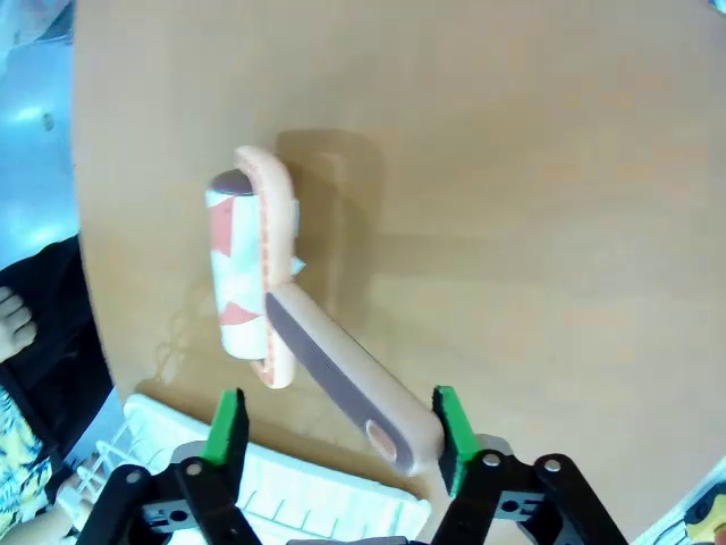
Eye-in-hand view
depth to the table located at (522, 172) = 7.7 inches.
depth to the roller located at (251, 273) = 7.4 inches.
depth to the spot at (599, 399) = 10.2 inches.
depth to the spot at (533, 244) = 8.5 inches.
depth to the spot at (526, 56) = 6.5 inches.
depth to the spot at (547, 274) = 8.7 inches.
